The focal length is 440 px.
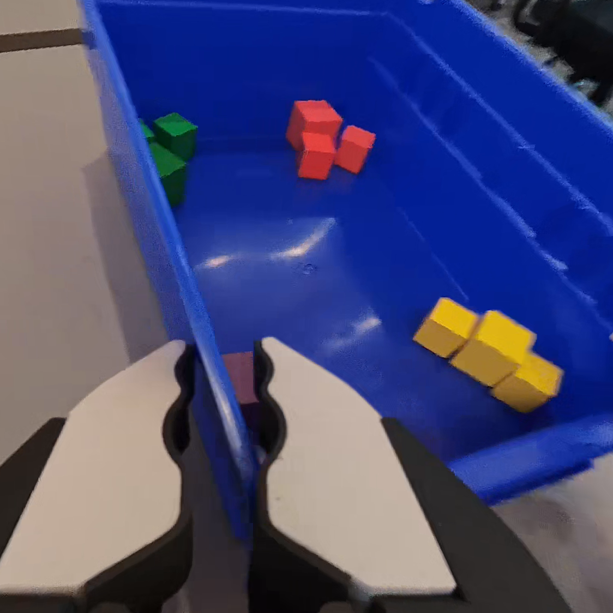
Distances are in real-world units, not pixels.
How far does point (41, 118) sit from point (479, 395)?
0.33m

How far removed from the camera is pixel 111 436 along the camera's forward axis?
8.0cm

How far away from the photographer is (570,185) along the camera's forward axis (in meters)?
0.25

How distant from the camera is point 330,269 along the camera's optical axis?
0.28 meters

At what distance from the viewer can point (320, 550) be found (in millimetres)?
63

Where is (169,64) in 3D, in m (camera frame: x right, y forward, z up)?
(-0.086, 0.279, 0.141)

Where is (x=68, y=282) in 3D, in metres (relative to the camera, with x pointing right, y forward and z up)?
(-0.127, 0.219, 0.012)

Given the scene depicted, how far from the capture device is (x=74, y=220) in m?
0.25

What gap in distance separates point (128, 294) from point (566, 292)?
0.732 ft

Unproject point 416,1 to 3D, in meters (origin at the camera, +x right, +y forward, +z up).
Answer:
(0.060, 0.319, 0.179)

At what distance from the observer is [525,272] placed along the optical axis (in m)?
0.27

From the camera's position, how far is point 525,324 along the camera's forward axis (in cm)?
26.7

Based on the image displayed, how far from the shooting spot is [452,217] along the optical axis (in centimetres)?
30.3

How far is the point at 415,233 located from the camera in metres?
0.33
